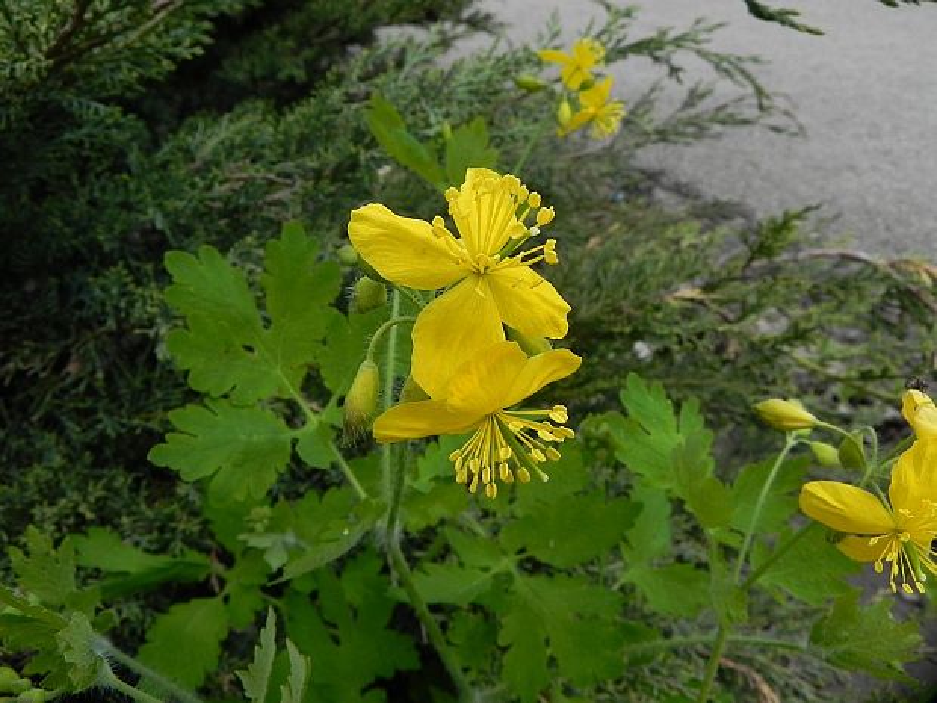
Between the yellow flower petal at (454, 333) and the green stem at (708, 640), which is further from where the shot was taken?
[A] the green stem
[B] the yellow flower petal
[A] the green stem
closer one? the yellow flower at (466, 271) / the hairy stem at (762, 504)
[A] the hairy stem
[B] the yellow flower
[B] the yellow flower
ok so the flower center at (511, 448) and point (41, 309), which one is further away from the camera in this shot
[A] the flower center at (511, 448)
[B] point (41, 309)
[B] point (41, 309)
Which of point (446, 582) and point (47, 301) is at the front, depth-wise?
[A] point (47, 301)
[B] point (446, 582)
[B] point (446, 582)
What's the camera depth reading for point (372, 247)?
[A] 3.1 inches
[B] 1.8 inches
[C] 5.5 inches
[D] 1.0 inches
[C] 5.5 inches
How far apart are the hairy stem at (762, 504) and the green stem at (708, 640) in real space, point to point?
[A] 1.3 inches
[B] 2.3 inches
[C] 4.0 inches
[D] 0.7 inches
[D] 0.7 inches
